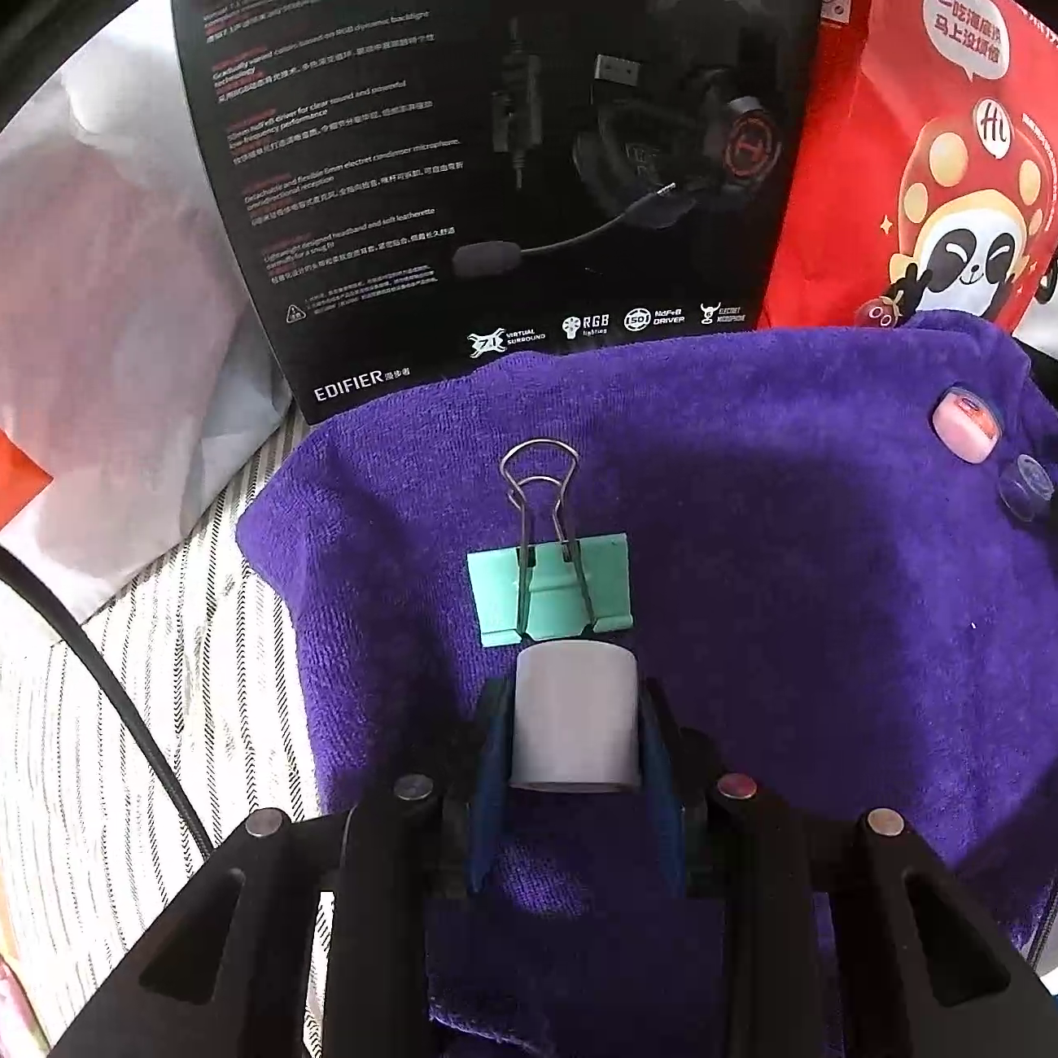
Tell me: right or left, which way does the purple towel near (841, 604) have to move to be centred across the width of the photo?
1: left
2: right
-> 1: left
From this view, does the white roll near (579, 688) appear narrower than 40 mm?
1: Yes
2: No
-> 1: Yes
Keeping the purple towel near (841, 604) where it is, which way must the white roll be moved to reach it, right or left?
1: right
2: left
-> 1: right
